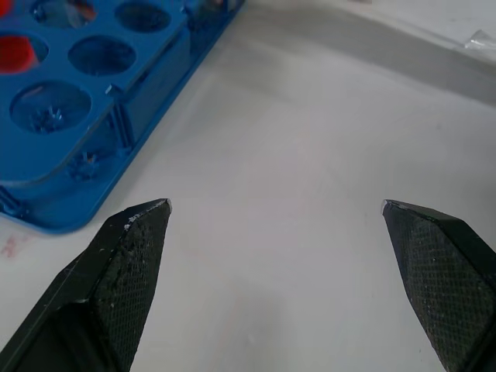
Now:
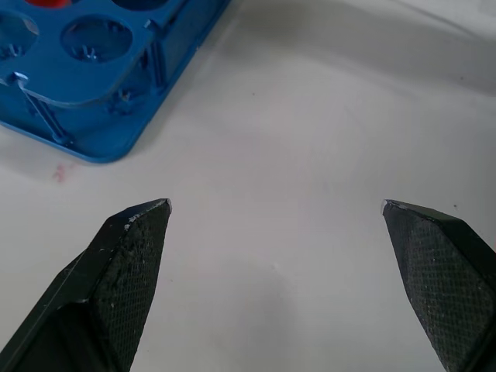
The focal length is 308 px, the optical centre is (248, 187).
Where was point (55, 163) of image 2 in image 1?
[8, 234]
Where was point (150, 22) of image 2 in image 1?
[112, 87]
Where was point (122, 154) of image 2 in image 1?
[84, 222]
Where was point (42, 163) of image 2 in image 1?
out of view
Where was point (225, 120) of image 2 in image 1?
[198, 180]
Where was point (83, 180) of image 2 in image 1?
[38, 254]
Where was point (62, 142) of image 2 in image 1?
[15, 213]
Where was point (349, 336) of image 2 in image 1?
out of view
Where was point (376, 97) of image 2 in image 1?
[354, 149]
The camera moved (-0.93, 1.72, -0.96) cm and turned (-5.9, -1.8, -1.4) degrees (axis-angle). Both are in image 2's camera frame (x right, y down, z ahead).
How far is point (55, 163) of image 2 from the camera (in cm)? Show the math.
Match in image 1: (8, 234)
Lens distortion: small
Without the rotation = (8, 234) rotated by (5.9, 1.8, 1.4) degrees = (25, 196)
Parallax in y = 196 − 163 = 33 px
Pixels from centre = 196 − 187 = 9 px
Depth = (focal length × move down − pixels from centre × move ahead) / parallax = (308 × 1.72 − 9 × (-0.96)) / 33 = (529.76 − (-8.64)) / 33 = 538.4 / 33 = 16.3 cm
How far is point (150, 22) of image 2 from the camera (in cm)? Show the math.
Match in image 1: (112, 87)
Lens distortion: small
Without the rotation = (112, 87) rotated by (5.9, 1.8, 1.4) degrees = (121, 49)
Parallax in x = 121 − 150 = -29 px
Pixels from centre = 121 − 248 = -127 px
Depth = (focal length × move right − pixels from centre × move ahead) / parallax = (308 × (-0.93) − (-127) × (-0.96)) / (-29) = (-286.44 − 121.92) / (-29) = -408.36 / (-29) = 14.1 cm
